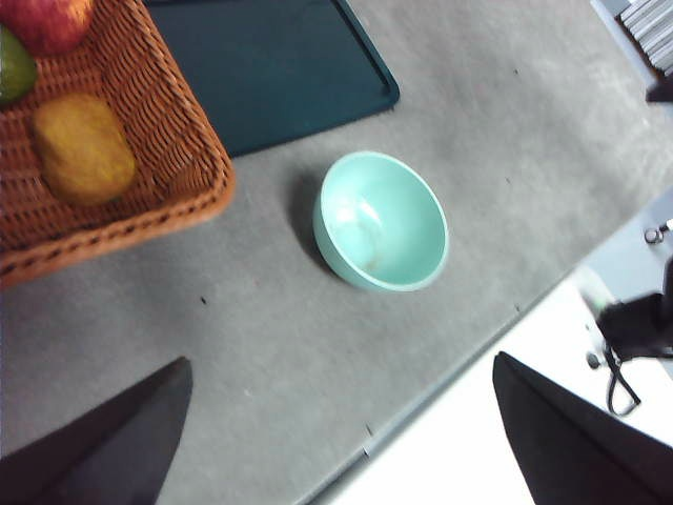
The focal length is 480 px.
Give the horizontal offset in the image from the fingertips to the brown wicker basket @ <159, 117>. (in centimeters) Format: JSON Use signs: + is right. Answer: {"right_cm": -13.1}
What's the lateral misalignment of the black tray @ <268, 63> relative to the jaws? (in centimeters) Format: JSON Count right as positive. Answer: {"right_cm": -7.3}
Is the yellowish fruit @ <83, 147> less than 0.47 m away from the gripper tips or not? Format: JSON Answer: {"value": true}
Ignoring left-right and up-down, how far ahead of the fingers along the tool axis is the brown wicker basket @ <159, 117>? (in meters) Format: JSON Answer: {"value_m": 0.243}
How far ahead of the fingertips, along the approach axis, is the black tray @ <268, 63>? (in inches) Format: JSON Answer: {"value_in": 15.1}
